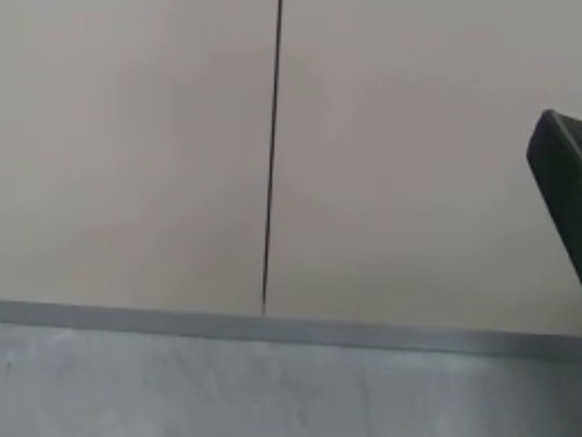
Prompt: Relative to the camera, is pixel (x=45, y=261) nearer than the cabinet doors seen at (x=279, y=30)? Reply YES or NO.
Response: NO

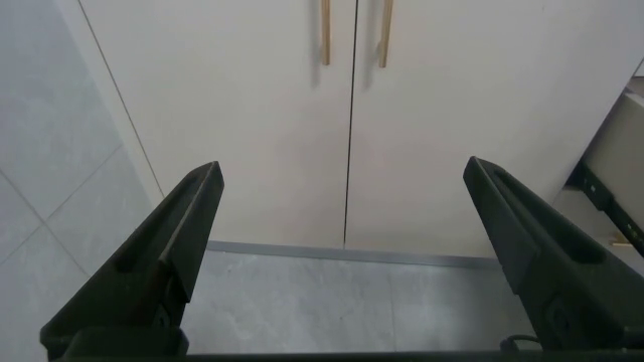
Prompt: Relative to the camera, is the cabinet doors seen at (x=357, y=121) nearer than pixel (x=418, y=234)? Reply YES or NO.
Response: YES

